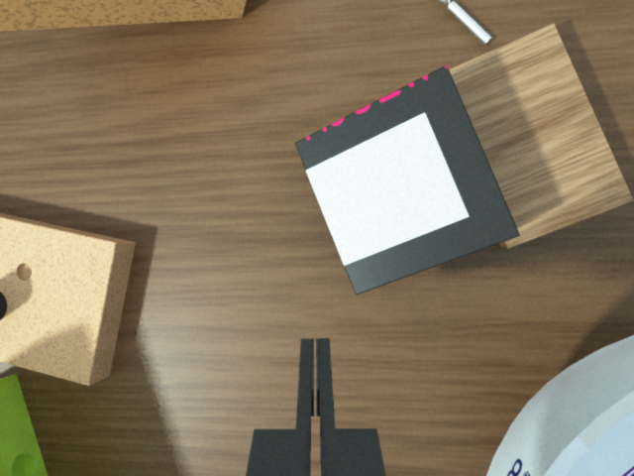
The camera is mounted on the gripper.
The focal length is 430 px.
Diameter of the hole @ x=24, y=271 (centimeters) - 0.9 centimetres
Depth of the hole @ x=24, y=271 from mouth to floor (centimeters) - 0.3 centimetres
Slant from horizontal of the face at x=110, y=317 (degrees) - 90 degrees
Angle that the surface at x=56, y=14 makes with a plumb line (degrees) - 0 degrees
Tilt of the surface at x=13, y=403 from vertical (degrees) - 0 degrees
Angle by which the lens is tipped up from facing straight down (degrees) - 8 degrees
